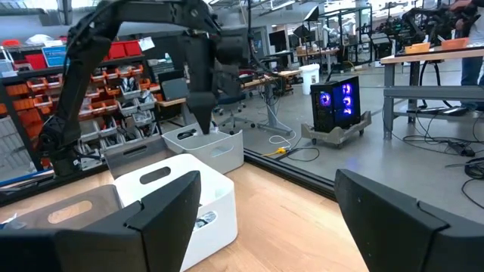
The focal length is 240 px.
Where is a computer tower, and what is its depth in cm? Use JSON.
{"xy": [335, 94], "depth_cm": 246.2}
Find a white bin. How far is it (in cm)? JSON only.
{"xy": [310, 74], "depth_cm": 394.7}
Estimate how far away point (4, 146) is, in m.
2.24
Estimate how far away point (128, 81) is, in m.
2.07
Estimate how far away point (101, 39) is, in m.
0.53
